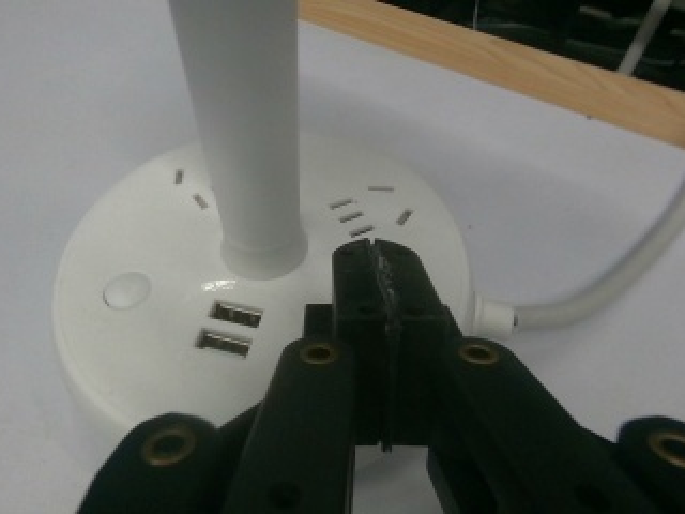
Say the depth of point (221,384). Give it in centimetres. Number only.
10.5
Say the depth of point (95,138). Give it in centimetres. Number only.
20.9
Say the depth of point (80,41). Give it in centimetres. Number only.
26.6
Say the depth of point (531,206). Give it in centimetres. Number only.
19.0
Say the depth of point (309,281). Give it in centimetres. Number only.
12.3
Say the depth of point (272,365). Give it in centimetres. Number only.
10.8
